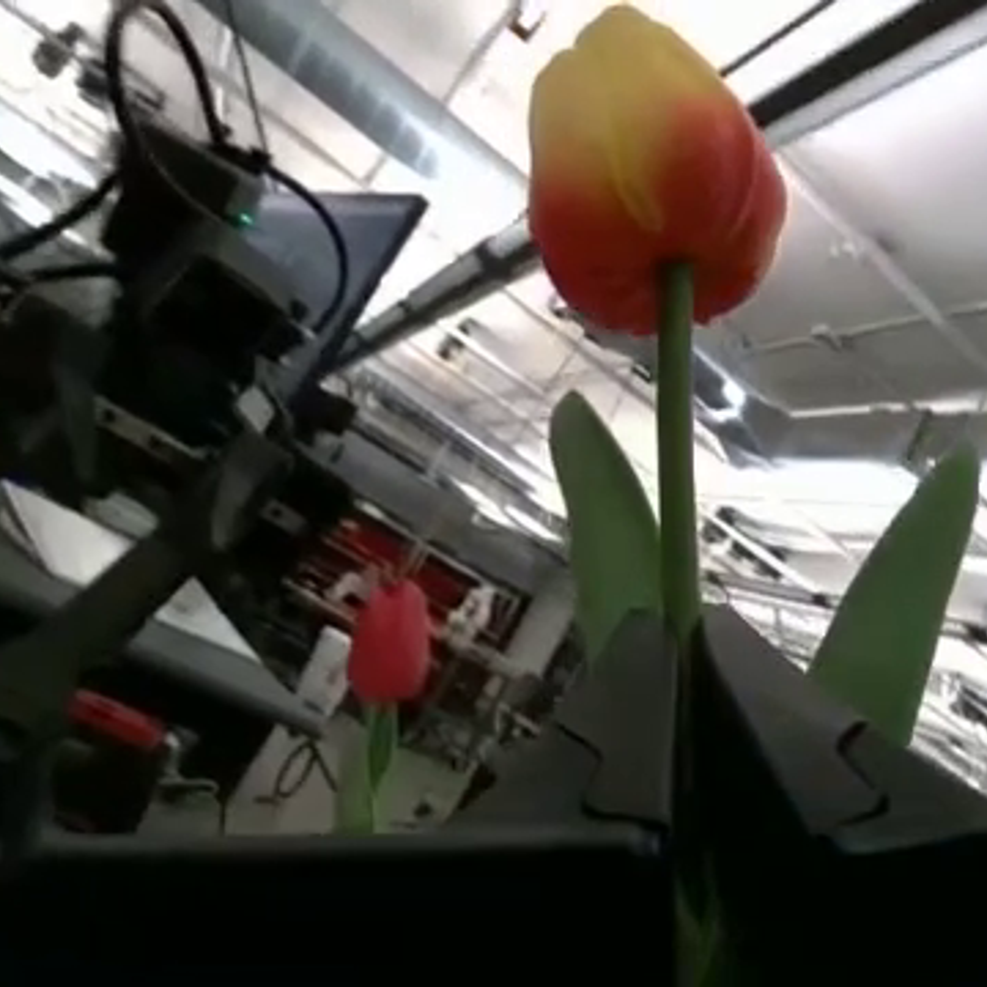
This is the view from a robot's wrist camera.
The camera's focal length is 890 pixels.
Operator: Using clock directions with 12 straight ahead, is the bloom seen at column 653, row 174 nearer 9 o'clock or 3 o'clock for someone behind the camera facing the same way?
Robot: 3 o'clock
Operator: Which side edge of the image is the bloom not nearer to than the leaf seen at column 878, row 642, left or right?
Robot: right
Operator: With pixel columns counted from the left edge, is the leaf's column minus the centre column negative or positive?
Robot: positive
